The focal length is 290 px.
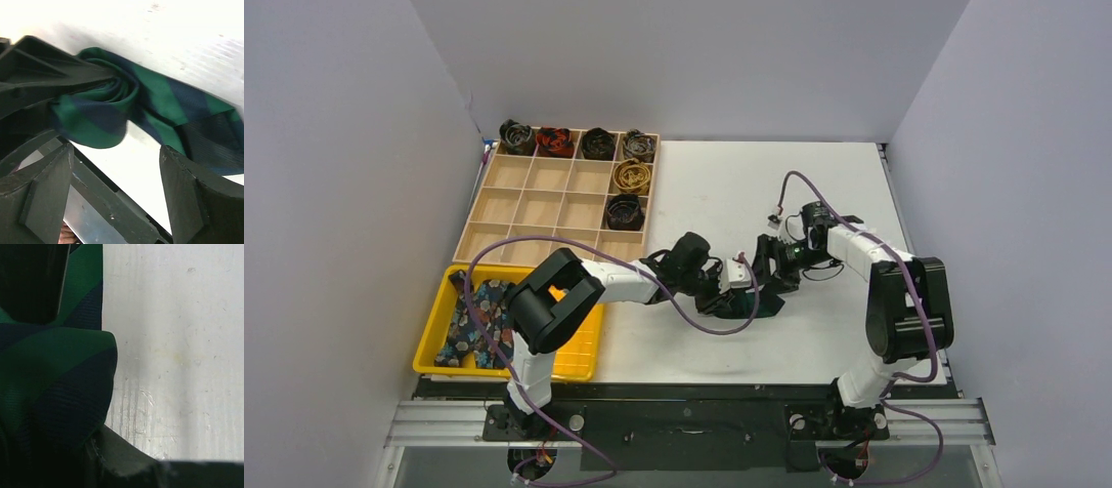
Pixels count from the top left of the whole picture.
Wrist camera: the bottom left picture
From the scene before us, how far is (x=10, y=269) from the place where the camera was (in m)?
0.06

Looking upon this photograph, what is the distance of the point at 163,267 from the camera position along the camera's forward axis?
0.589 ft

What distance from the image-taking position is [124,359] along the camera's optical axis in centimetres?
16.8

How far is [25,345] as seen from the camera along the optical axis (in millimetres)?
108

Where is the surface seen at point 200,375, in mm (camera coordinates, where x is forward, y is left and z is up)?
(179, -43, -6)

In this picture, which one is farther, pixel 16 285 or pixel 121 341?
pixel 121 341

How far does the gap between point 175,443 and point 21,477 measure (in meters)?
0.09

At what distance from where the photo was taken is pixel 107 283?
170 mm

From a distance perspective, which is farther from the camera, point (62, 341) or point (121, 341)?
point (121, 341)

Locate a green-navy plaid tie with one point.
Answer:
(45, 387)

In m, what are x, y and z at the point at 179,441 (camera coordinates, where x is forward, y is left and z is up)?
(0.172, -0.031, -0.042)

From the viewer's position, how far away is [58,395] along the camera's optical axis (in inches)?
4.21

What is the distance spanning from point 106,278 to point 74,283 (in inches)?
0.87

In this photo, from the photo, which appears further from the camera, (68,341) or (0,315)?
(0,315)

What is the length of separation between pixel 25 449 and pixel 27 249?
2.78 inches

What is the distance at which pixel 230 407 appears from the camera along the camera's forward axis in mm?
181

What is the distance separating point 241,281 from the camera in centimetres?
19.1

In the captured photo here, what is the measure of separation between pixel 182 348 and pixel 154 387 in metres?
0.03
